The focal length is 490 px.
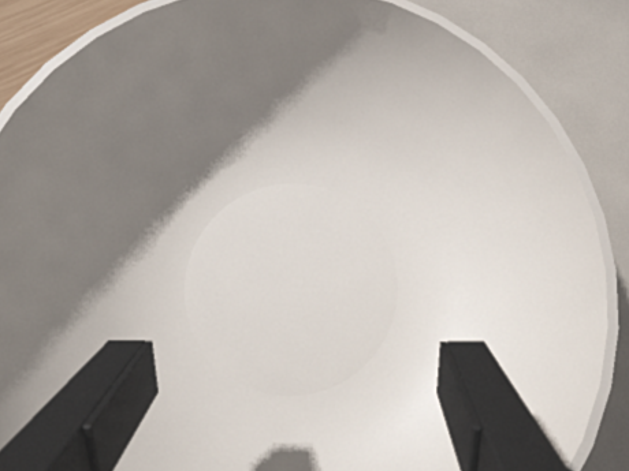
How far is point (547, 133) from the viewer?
142 millimetres

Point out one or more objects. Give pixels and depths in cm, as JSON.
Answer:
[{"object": "bowl", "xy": [274, 268], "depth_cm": 17.1}]

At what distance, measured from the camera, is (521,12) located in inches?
7.83

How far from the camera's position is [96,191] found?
0.161 metres

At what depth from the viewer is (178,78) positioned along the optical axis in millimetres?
163

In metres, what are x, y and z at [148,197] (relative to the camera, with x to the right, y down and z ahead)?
(-0.057, -0.013, 0.170)

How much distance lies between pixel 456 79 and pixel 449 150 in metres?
0.024

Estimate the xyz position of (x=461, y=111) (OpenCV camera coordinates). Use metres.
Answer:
(0.049, -0.041, 0.159)

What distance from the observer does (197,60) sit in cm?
16.2

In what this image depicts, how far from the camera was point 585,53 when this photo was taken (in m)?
0.196

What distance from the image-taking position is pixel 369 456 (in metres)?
0.153

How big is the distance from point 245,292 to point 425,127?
85 mm

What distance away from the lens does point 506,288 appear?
0.514ft
